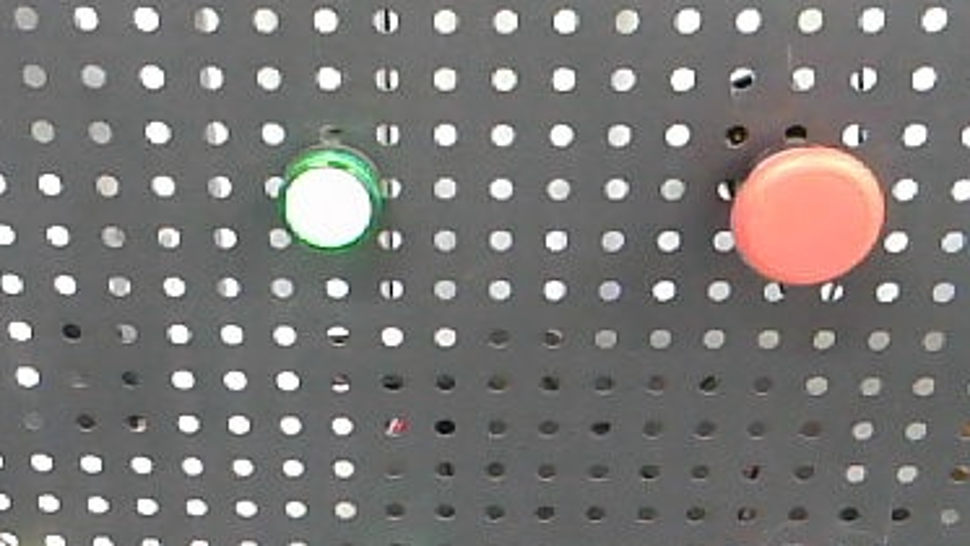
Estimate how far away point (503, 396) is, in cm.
38.7
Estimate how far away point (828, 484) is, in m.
0.400
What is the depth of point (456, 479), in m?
0.400
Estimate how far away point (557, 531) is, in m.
0.407
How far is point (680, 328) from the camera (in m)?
0.373
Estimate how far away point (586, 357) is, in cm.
37.9
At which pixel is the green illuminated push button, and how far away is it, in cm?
(331, 198), 34.6 cm
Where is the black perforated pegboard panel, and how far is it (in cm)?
(271, 305), 37.5 cm
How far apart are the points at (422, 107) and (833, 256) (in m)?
0.116
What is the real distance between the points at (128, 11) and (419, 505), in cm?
17.4
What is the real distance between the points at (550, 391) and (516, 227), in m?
0.054
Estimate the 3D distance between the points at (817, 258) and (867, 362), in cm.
5.7
